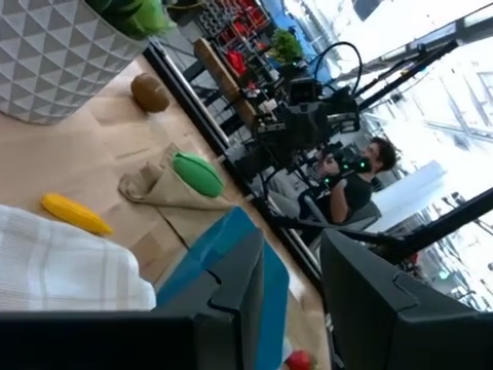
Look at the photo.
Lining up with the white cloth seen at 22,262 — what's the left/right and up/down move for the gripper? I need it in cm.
left by 15.6 cm and down by 5.3 cm
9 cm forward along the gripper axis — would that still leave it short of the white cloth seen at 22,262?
nope
